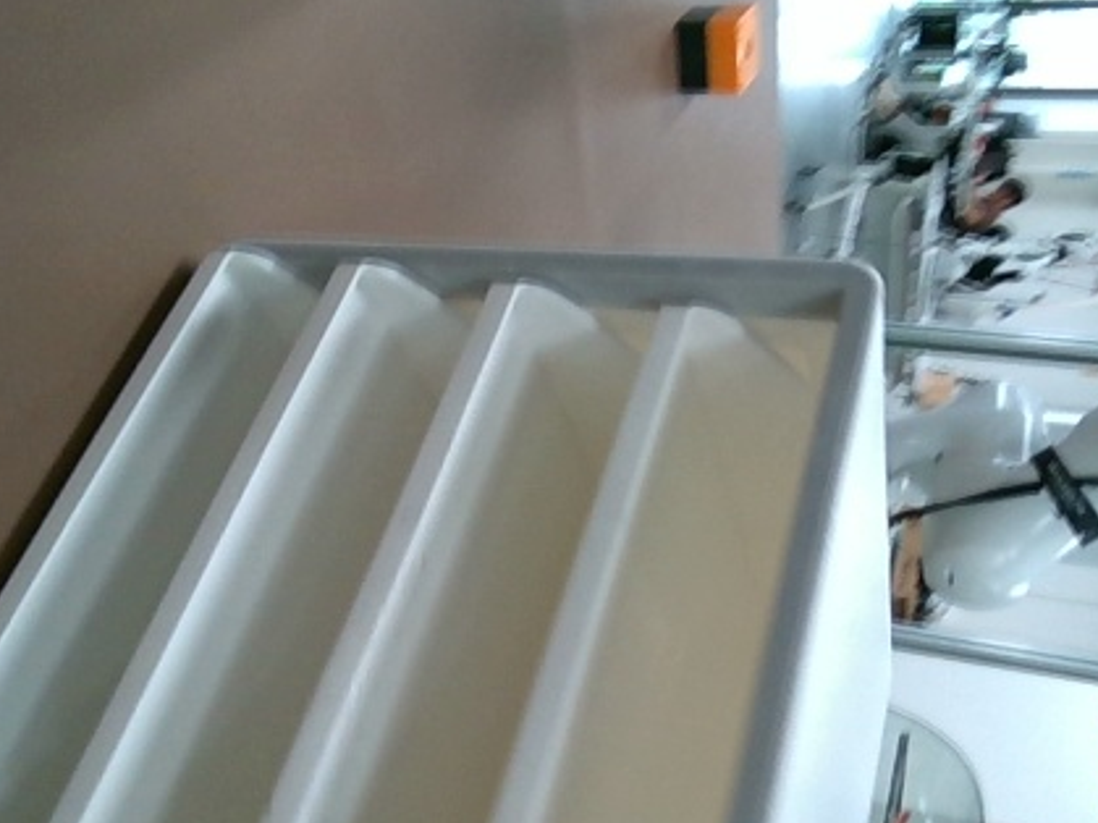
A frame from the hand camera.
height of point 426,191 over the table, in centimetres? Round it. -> 0 centimeters
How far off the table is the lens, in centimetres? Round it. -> 32 centimeters
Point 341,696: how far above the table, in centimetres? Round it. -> 15 centimeters
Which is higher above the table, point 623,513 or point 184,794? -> point 623,513
